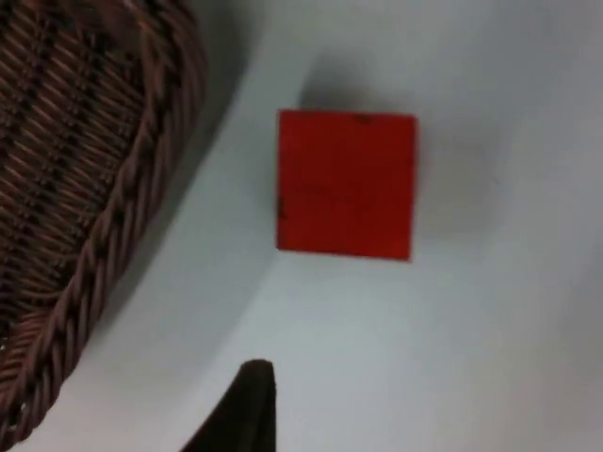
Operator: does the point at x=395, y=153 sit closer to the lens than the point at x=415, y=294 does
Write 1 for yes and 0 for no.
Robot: 1
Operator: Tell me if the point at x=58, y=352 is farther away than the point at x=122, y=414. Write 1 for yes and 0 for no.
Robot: 0
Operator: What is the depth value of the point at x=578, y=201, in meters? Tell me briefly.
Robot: The depth of the point at x=578, y=201 is 0.23m.
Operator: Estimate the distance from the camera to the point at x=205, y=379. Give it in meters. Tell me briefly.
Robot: The point at x=205, y=379 is at a depth of 0.26m.
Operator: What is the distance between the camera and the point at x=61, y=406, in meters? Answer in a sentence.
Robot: The range from the camera to the point at x=61, y=406 is 0.27m.
